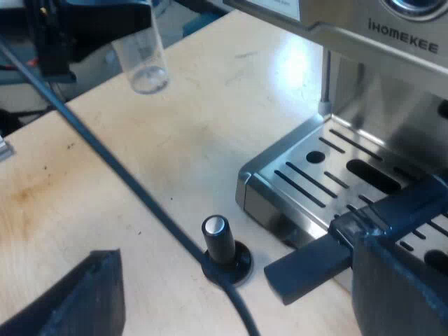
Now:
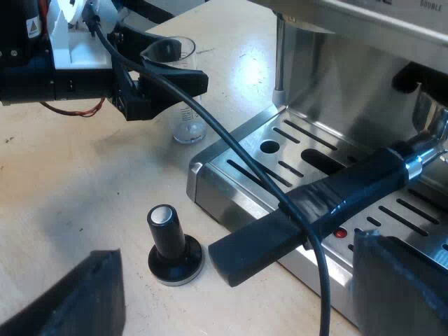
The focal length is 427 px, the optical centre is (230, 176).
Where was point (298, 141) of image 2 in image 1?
[343, 151]
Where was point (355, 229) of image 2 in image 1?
[401, 242]
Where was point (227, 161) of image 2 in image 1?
[274, 171]
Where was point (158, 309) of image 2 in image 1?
[212, 310]
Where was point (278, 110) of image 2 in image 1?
[323, 119]
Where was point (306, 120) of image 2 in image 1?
[350, 128]
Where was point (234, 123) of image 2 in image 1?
[280, 130]
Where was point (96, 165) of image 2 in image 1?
[150, 171]
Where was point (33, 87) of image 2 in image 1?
moved
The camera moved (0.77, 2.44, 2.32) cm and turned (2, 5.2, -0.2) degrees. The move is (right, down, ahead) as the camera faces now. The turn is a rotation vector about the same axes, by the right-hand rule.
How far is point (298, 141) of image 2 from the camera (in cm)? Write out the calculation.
Match in image 1: (343, 151)
Lens distortion: small
Corrected for the turn = (343, 151) rotated by (-2, -5.2, 0.2) degrees = (302, 167)
Parallax in y = 167 - 141 = 26 px
Pixels from centre = 167 - 176 = -9 px
Depth = (focal length * move down - pixels from centre * move ahead) / parallax = (427 * 2.44 - (-9) * 2.32) / 26 = (1041.88 - (-20.88)) / 26 = 1062.76 / 26 = 40.9 cm
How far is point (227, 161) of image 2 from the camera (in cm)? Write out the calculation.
Match in image 1: (274, 171)
Lens distortion: small
Corrected for the turn = (274, 171) rotated by (-2, -5.2, 0.2) degrees = (235, 186)
Parallax in y = 186 - 161 = 25 px
Pixels from centre = 186 - 176 = 10 px
Depth = (focal length * move down - pixels from centre * move ahead) / parallax = (427 * 2.44 - 10 * 2.32) / 25 = (1041.88 - 23.2) / 25 = 1018.68 / 25 = 40.7 cm
